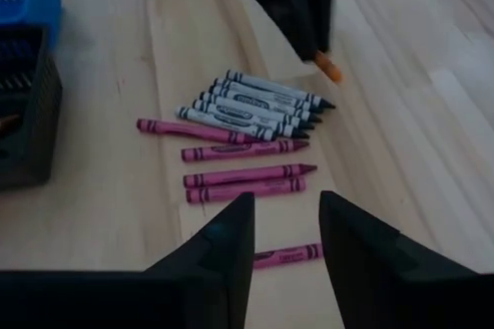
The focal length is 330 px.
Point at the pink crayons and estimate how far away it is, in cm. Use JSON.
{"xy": [230, 153], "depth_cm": 23.0}
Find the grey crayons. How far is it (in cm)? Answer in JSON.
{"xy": [252, 100], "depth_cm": 25.4}
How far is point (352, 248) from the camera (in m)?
0.077
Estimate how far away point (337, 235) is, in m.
0.086
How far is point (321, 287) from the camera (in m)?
0.192
